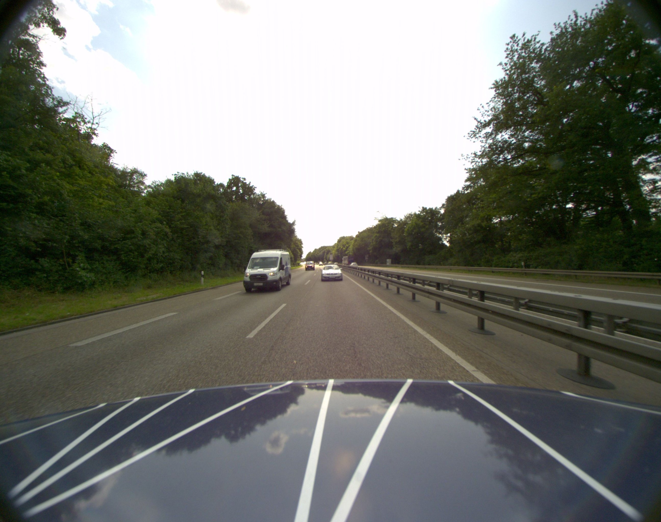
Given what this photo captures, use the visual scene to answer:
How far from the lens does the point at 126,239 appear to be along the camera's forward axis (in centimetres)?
1383

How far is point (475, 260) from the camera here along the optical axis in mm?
30464

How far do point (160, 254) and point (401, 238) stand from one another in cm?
5365

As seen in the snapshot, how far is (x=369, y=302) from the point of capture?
940 cm

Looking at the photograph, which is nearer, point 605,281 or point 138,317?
point 138,317

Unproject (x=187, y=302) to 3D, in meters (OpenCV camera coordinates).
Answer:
(-6.87, 1.85, 11.03)

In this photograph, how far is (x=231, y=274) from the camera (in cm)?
2659

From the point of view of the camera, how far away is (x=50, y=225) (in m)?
11.2

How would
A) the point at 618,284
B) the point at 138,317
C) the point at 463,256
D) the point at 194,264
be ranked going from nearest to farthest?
the point at 138,317 → the point at 618,284 → the point at 194,264 → the point at 463,256

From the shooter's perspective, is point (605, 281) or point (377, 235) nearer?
point (605, 281)

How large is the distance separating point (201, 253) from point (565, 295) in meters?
25.0

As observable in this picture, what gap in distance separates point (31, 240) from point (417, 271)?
4004 cm

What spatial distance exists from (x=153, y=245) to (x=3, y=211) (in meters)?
6.84

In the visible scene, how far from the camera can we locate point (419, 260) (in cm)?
4848

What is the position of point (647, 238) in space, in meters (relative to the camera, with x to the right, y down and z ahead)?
(21.15, -1.68, 15.53)

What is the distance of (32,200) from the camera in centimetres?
957

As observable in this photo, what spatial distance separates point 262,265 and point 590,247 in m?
23.7

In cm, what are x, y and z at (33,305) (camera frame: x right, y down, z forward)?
(-1110, 156, 863)

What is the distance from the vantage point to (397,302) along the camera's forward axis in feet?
31.4

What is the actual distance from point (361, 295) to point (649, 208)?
17756 millimetres

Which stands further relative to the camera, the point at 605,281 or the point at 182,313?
the point at 605,281

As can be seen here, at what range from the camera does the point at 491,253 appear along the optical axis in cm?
2826

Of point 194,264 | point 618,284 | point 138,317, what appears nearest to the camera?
point 138,317
